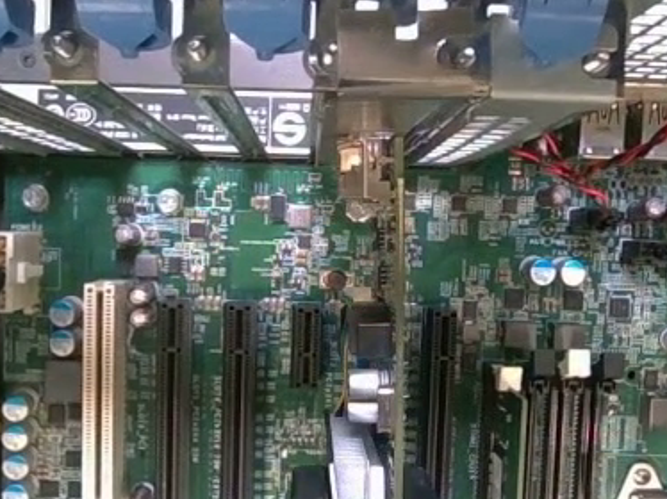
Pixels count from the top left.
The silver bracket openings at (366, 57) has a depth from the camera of 0.108 metres.
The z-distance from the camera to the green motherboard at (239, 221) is 0.217 metres.
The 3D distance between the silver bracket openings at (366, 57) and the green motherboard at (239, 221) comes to 0.116 metres.
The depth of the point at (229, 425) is 0.215 metres.
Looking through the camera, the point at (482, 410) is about 0.220 metres away.
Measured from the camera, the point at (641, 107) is 0.206 metres away.
